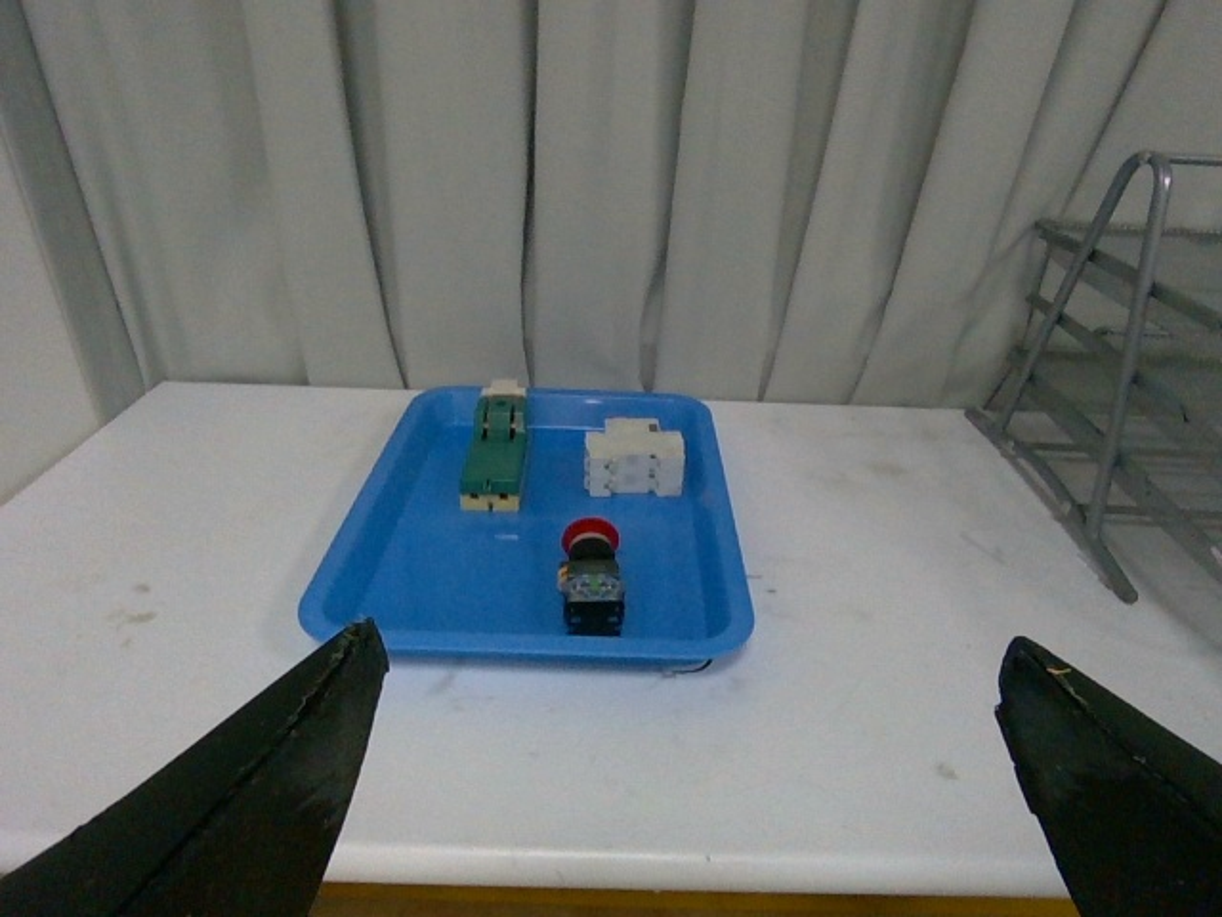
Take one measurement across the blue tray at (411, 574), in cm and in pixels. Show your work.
Actual size ≈ 25.9 cm
Edges: (349, 515), (736, 534)
Size in pixels = √((736 − 349)² + (534 − 515)²) = 387 px
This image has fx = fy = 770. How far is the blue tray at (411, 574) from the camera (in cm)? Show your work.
Depth = focal length × actual size / size in pixels = 770 × 25.9 / 387 = 51.5 cm
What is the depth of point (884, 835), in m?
0.35
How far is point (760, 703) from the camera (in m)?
0.42
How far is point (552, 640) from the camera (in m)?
0.42
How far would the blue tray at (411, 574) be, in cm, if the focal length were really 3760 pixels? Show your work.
Depth = focal length × actual size / size in pixels = 3760 × 25.9 / 387 = 251.6 cm
